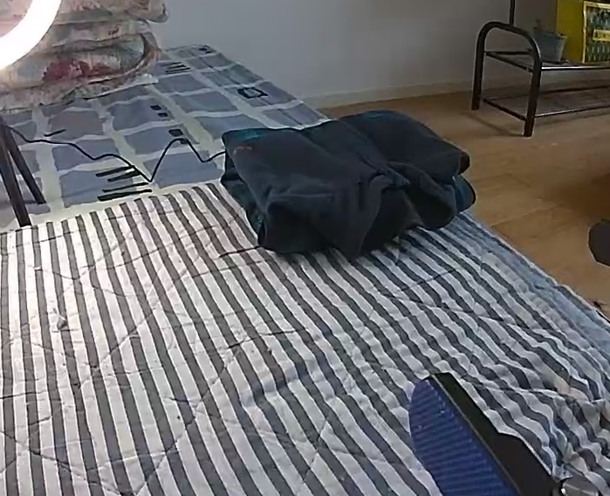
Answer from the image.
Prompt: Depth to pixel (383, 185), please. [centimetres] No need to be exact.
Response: 61 cm

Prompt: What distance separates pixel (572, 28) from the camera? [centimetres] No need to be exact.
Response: 198 cm

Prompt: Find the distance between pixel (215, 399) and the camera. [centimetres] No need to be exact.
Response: 42 cm

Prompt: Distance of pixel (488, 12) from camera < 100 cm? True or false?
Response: False

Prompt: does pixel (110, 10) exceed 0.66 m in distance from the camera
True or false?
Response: True

